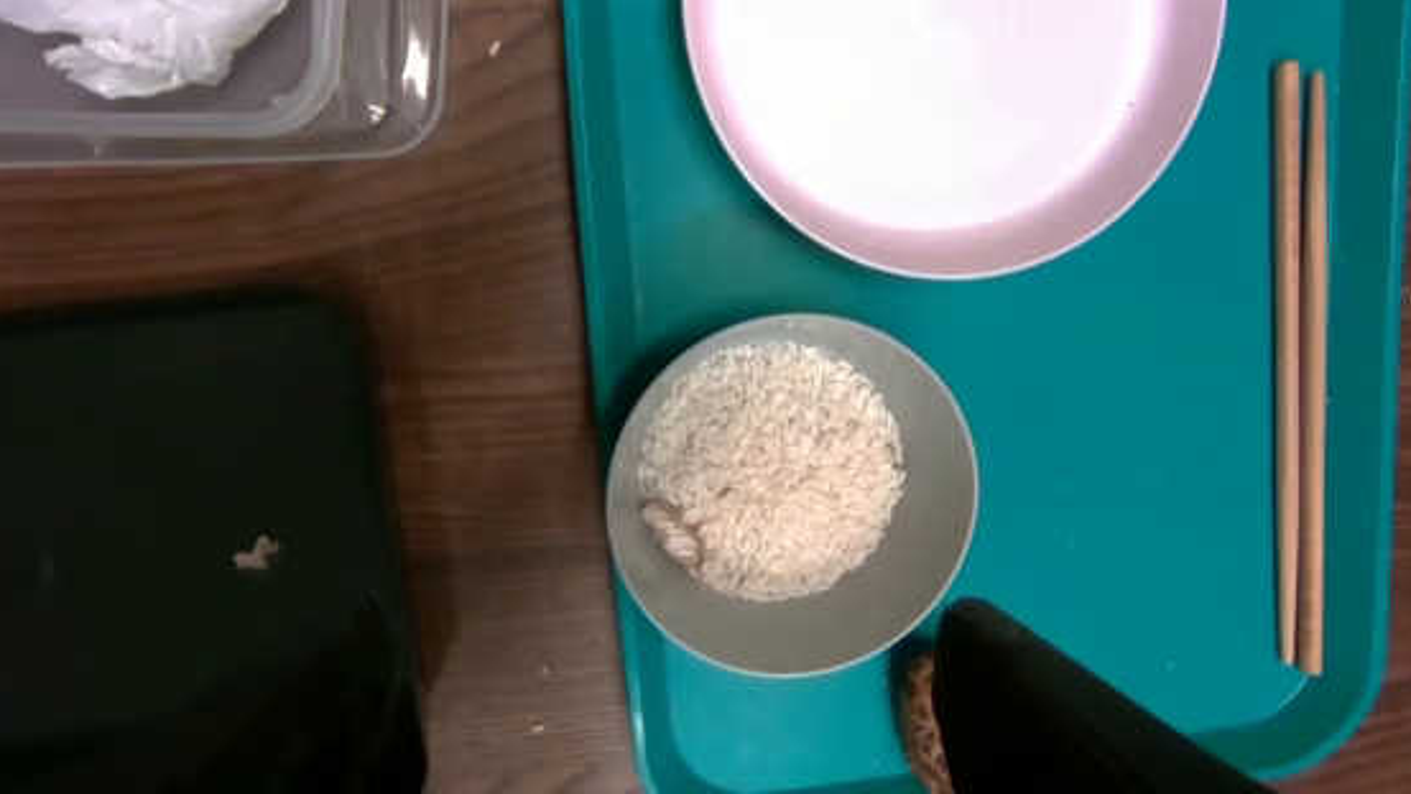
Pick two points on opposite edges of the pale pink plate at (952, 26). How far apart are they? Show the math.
Real span: about 17.9 cm
Edge pixels: (695, 76), (1210, 76)
Span in the image = 1210 - 695 = 515 px
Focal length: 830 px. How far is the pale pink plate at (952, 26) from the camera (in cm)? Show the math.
Distance = focal length * real span / span in the image = 830 * 17.9 / 515 = 28.8 cm
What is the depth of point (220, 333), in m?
0.28
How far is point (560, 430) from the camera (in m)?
0.30
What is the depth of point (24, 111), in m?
0.27
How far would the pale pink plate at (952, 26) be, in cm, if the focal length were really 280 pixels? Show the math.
Distance = focal length * real span / span in the image = 280 * 17.9 / 515 = 9.7 cm
